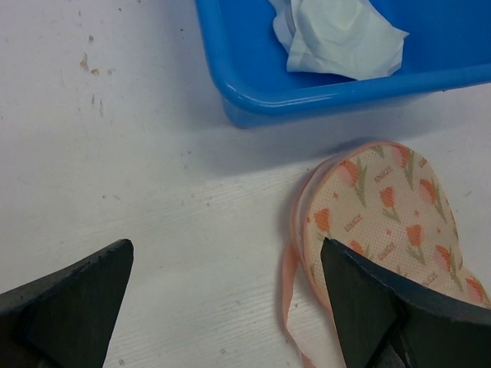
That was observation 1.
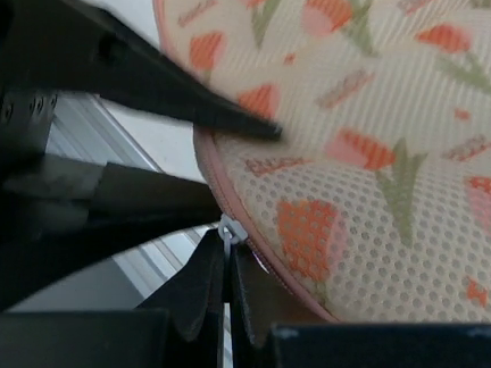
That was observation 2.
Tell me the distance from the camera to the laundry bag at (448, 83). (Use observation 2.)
16.4 centimeters

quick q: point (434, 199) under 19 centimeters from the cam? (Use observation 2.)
yes

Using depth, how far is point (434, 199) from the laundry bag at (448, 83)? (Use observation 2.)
5.6 centimeters

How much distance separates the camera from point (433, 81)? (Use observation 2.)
16.4 centimeters

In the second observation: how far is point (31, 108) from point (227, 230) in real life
7.0 centimeters

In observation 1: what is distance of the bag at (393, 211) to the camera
33.2 centimeters

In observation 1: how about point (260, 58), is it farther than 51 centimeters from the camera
no

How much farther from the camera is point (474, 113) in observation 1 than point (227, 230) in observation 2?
29.6 centimeters

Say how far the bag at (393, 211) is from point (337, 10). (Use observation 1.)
23.9 centimeters

